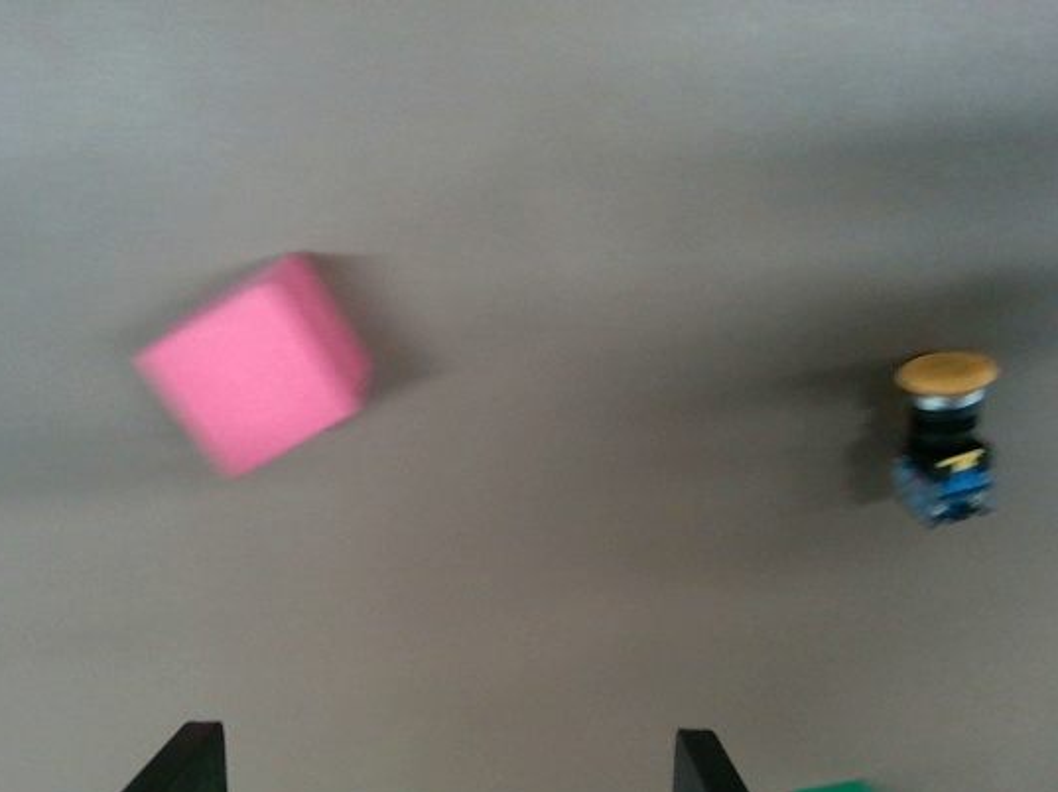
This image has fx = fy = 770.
Does a 15 centimeters opening suffice to grasp the pink cube across its width? Return a boolean.
Answer: true
distance from camera to the pink cube, in cm?
Answer: 28.7
